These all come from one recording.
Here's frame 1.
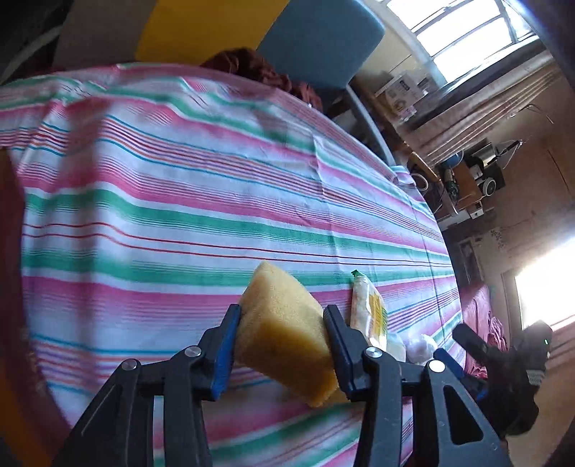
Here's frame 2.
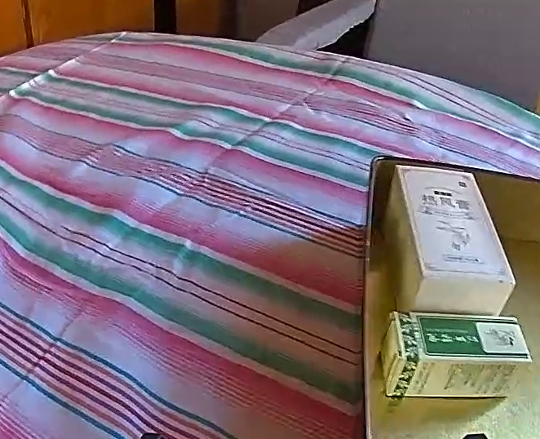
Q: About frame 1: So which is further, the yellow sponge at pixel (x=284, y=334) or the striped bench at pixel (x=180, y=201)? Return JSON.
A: {"estimate": "striped bench"}
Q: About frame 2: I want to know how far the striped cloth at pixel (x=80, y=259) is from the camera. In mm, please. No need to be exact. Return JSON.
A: {"estimate_mm": 317}
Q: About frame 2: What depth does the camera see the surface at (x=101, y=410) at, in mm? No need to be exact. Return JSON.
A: {"estimate_mm": 226}
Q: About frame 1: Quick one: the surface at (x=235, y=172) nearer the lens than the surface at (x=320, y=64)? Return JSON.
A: {"estimate": true}
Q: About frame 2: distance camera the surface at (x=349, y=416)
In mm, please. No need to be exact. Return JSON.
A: {"estimate_mm": 229}
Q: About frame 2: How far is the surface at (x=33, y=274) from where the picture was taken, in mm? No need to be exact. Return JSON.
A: {"estimate_mm": 304}
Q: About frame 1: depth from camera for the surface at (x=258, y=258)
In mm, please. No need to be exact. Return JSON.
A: {"estimate_mm": 187}
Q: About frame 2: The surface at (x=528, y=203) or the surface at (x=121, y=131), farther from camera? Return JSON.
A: {"estimate": "surface at (x=121, y=131)"}
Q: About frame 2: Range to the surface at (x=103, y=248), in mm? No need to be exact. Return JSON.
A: {"estimate_mm": 325}
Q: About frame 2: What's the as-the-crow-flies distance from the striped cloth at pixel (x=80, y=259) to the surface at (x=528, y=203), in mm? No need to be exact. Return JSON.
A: {"estimate_mm": 307}
